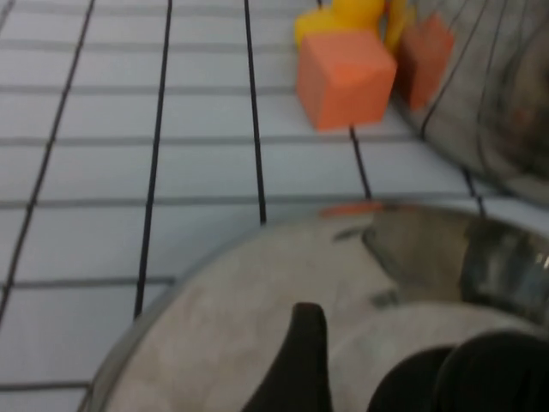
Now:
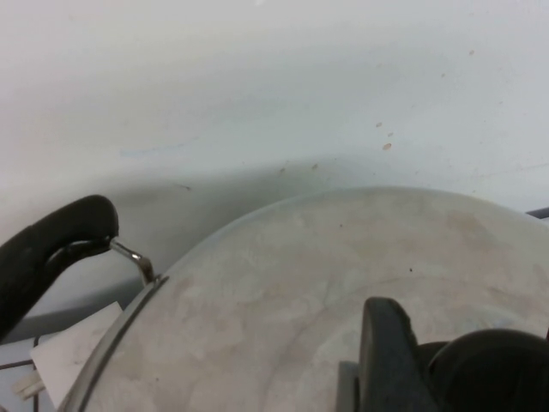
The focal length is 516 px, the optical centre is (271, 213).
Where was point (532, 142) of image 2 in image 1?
out of view
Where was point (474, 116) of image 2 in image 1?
out of view
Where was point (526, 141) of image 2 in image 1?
out of view
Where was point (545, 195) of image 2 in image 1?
out of view
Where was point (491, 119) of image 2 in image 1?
out of view
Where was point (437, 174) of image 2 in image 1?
out of view
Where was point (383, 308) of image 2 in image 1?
on the gripper
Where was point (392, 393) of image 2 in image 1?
on the gripper
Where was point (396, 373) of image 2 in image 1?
on the gripper
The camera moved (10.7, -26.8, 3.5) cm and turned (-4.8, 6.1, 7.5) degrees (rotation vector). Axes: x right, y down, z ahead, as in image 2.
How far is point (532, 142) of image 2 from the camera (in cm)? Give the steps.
Match in image 1: out of view, so can't triangulate
Estimated depth ~ 33.0 cm
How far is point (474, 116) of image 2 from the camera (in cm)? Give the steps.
Match in image 1: out of view, so can't triangulate
Estimated depth ~ 29.5 cm
